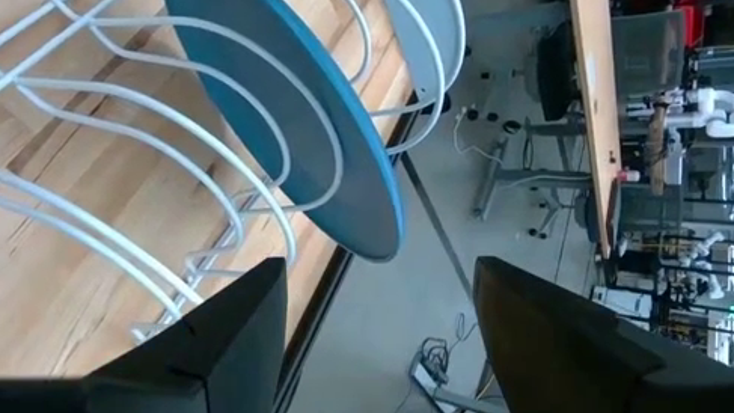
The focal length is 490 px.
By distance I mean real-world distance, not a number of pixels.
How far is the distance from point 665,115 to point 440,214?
61.66 inches

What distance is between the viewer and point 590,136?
2.441m

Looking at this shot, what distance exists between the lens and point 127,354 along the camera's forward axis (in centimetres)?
6.0

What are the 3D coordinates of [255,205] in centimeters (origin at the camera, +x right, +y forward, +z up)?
(-12.2, 52.4, 0.1)

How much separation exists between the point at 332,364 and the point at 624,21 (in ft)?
8.314

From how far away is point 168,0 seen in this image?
0.324m

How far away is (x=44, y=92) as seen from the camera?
337 mm

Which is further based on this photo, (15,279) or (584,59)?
(584,59)

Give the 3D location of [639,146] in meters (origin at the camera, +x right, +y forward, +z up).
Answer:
(1.802, 3.312, 0.398)

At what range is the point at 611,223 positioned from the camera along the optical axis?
9.825ft

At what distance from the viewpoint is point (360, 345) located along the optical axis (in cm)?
232.1

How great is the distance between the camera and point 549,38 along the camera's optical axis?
2681 mm

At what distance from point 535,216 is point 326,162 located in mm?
4391

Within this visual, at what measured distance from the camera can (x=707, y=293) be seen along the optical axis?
4373mm

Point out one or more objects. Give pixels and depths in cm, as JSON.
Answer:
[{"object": "blue plate", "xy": [290, 97], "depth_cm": 29.5}]

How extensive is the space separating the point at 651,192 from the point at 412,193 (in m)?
1.888

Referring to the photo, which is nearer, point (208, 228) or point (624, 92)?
point (208, 228)

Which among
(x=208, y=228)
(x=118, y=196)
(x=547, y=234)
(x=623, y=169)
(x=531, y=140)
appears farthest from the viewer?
(x=547, y=234)
